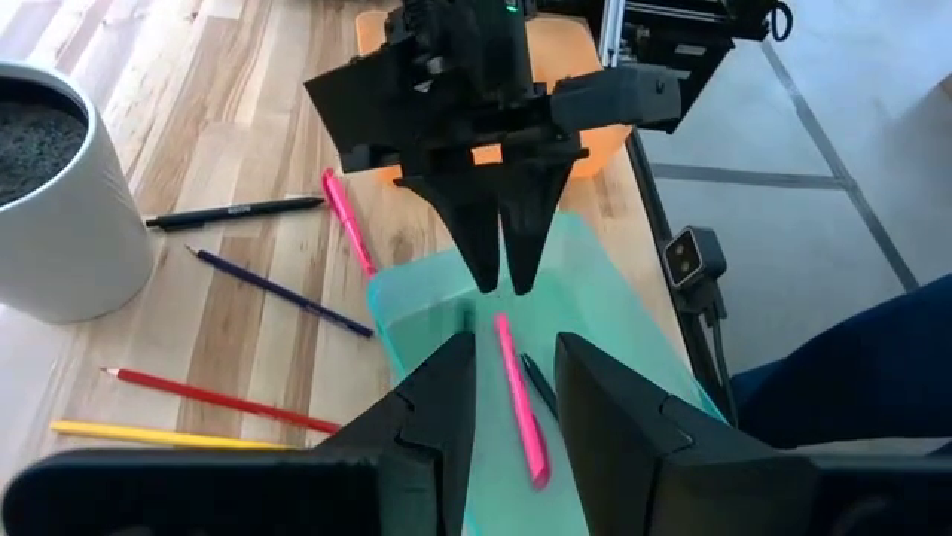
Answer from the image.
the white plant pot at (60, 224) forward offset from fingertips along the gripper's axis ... 7 in.
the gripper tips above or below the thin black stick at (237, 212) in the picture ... Below.
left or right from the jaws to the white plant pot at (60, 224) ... Left.
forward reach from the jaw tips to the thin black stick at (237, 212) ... 12 in.
